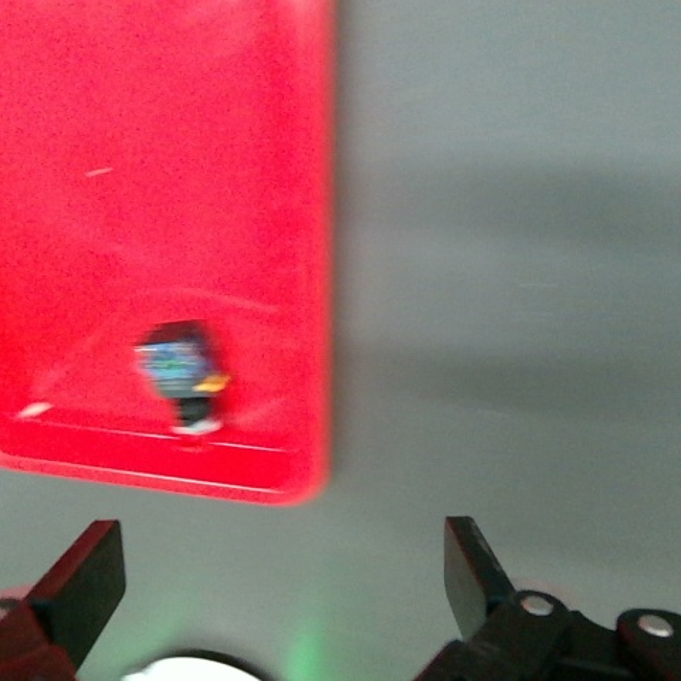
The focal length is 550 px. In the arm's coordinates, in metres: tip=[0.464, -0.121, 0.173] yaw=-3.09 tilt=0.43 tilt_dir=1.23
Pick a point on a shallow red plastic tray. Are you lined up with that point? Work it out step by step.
Shallow red plastic tray: at (75, 144)
Where the gripper would land: (355, 309)
Error right in the picture ~ -0.153 m
Error up in the picture ~ 0.093 m
Picture right, in the arm's axes = (cos(yaw), sin(yaw)) = (cos(-3.09), sin(-3.09)) = (-0.999, -0.052)
Picture up, in the arm's axes = (-sin(yaw), cos(yaw)) = (0.052, -0.999)
Move = error right * picture right + error up * picture up = -0.153 * (-0.999, -0.052) + 0.093 * (0.052, -0.999) = (0.158, -0.085) m
Target = tip + move = (0.464, -0.121) + (0.158, -0.085) = (0.622, -0.206) m
Distance to move = sqrt(0.158**2 + (-0.085)**2) = 0.179 m
Lined up (within 0.02 m)? 0.179 >= 0.02, so no
